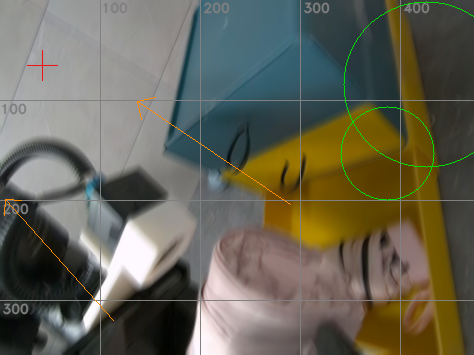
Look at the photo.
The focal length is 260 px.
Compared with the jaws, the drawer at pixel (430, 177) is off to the right.
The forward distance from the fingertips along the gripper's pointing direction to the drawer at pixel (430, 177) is 16.7 cm.
